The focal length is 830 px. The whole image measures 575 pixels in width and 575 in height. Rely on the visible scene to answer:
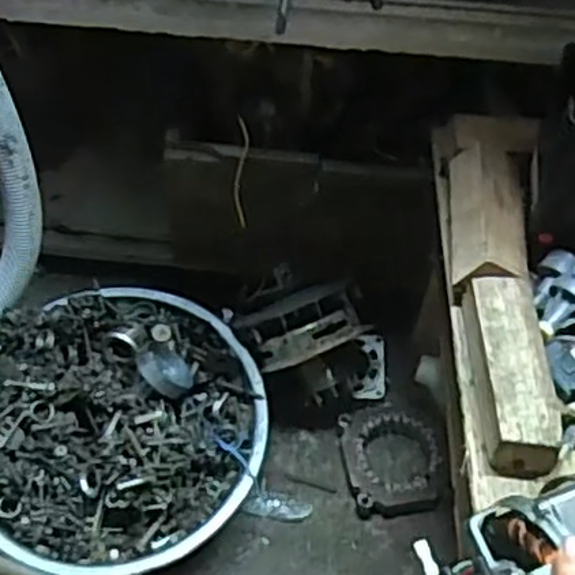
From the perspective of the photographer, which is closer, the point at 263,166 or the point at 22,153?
the point at 22,153

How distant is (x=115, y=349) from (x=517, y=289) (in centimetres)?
44.0

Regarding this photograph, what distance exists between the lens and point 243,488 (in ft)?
2.553

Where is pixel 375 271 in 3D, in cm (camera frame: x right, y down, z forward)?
(9.2, -1.7, 87.0)

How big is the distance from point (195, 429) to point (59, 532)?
0.494ft

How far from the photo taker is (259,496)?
2.808 ft

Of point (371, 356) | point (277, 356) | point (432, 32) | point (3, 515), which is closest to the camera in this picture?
point (432, 32)

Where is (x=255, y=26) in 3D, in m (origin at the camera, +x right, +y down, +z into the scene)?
(-0.026, -0.213, 0.663)

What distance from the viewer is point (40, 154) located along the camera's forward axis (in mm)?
945

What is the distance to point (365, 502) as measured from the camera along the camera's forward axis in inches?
33.00

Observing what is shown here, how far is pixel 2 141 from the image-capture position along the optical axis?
707mm

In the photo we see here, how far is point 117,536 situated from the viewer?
0.758 meters

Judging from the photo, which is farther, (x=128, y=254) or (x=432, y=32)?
(x=128, y=254)

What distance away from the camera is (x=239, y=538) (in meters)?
0.833

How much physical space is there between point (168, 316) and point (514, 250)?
1.336 ft

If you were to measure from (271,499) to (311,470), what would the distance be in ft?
0.174

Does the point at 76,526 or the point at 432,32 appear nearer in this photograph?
the point at 432,32

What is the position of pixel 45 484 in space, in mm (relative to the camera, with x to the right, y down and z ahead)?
(-215, 175, 736)

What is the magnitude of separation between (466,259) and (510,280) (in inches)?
1.29

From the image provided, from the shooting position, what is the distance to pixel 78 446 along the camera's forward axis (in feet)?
2.518

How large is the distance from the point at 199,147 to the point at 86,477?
324 millimetres

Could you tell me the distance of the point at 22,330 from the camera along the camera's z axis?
31.53 inches

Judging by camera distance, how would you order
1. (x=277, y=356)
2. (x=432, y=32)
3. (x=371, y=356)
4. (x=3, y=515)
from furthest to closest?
(x=371, y=356) > (x=277, y=356) > (x=3, y=515) > (x=432, y=32)
